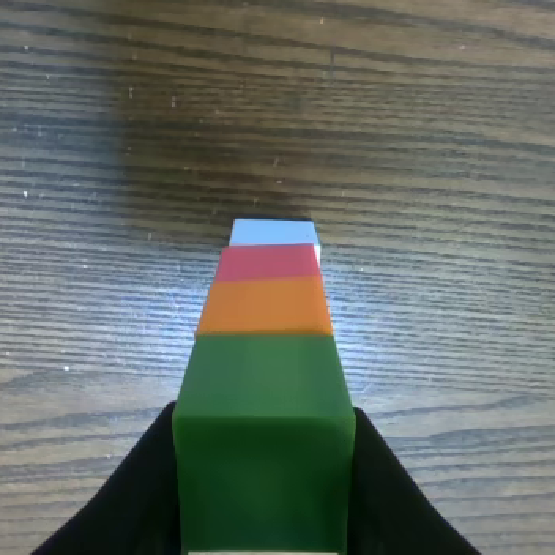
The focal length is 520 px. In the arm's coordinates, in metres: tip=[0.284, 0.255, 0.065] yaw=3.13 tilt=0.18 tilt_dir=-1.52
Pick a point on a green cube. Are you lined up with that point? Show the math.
Green cube: at (265, 413)
Where the gripper would land: (259, 435)
Gap right in the image ≈ 0.001 m
Gap up in the image ≈ 0.019 m
Image right, in the arm's axes = (cos(yaw), sin(yaw)) = (cos(3.13), sin(3.13)) = (-1.000, 0.012)
Image up, in the arm's axes = (-sin(yaw), cos(yaw)) = (-0.012, -1.000)
Move = gap right × image right + gap up × image up = 0.001 × (-1.000, 0.012) + 0.019 × (-0.012, -1.000) = (-0.001, -0.019) m
Goal = tip + move = (0.284, 0.255) + (-0.001, -0.019) = (0.283, 0.236) m
Distance to move = √((-0.001)² + (-0.019)²) = 0.019 m
Lined up (within 0.02 m)? 0.019 < 0.02, so yes
